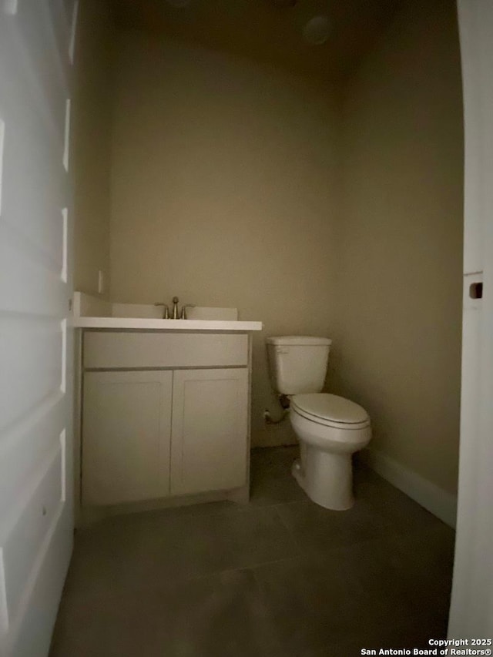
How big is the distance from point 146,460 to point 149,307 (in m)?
0.85

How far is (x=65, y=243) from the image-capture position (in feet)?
2.71

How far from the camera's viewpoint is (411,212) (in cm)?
139

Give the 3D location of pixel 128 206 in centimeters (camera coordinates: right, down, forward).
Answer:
(-71, -74, 161)

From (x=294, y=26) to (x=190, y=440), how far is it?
2349 mm

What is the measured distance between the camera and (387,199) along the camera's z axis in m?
1.54

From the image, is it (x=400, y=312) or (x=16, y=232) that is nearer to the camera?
(x=16, y=232)

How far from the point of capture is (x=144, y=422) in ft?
3.70

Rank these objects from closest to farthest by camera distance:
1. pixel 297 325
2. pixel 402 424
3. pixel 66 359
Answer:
pixel 66 359, pixel 402 424, pixel 297 325

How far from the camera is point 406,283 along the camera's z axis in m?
1.42

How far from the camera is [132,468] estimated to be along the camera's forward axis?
3.67 ft

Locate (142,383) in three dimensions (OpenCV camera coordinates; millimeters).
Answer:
(-436, 230, 1128)

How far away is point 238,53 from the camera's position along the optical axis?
1.75m

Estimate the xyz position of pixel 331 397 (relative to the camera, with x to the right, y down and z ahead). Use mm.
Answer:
(472, 380, 1486)

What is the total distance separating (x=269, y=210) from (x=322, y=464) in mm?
1594

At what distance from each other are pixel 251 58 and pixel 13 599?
266 centimetres

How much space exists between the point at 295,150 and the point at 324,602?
7.76 ft

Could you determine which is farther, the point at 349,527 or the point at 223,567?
the point at 349,527

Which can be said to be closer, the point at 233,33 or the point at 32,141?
the point at 32,141

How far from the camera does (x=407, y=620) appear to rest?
0.79 meters

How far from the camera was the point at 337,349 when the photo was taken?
6.34ft

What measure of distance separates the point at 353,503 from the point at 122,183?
2144 mm

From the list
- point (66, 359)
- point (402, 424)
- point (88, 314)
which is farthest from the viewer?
point (402, 424)
